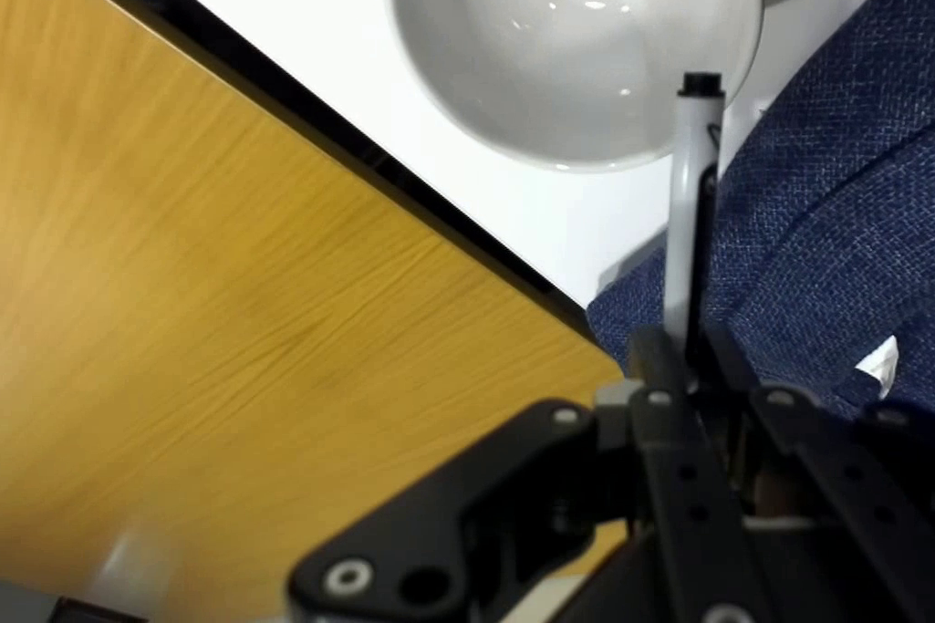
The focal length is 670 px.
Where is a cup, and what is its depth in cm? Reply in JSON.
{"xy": [569, 66], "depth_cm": 28.3}
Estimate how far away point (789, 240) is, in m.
0.318
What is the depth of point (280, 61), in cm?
35.2
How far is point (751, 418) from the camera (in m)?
0.125
